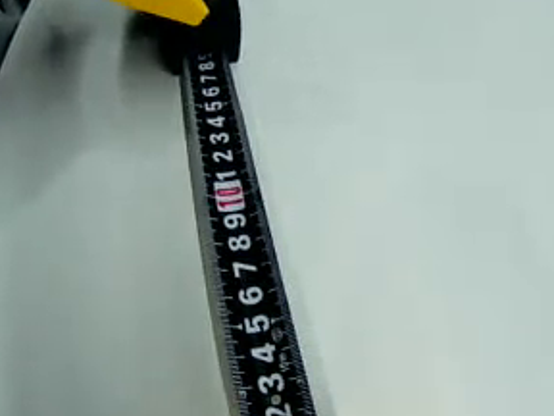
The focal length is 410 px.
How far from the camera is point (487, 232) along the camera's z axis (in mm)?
153

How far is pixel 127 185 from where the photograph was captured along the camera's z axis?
0.563ft

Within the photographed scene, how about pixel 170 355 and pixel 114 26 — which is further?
pixel 114 26

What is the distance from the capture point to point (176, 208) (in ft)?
0.538

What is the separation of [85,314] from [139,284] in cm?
2.6

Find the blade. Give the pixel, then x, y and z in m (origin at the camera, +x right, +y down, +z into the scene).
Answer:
(237, 235), at (-0.014, 0.010, 0.141)

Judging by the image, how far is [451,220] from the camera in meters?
0.156

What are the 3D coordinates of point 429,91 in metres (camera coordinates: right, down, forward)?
(0.077, -0.060, 0.191)

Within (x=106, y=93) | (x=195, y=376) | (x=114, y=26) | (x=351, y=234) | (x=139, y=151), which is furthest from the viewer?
(x=114, y=26)

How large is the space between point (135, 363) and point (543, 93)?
24.5 centimetres

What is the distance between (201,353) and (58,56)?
0.211 m

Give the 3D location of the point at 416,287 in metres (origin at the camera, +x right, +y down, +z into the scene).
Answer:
(0.052, 0.029, 0.143)

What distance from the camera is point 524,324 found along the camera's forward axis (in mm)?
133

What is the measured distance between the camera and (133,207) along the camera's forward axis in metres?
0.166

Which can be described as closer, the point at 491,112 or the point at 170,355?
the point at 170,355

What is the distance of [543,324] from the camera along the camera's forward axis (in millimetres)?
132

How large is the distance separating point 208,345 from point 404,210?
0.302ft

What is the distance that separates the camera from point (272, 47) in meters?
0.211
